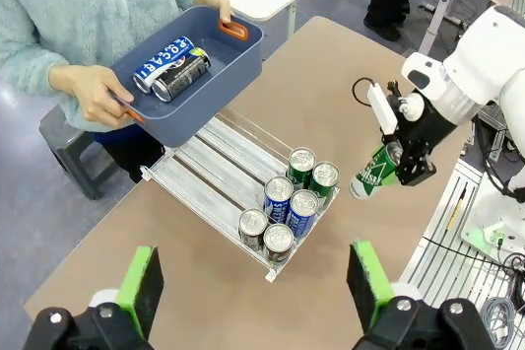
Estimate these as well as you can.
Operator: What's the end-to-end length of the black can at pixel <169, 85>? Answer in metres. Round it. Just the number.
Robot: 0.13
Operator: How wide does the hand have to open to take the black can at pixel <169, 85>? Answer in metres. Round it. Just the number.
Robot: 0.05
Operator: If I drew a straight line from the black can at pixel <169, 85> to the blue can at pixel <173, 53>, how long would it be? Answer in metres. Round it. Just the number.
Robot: 0.08
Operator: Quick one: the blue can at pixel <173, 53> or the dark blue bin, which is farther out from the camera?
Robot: blue can
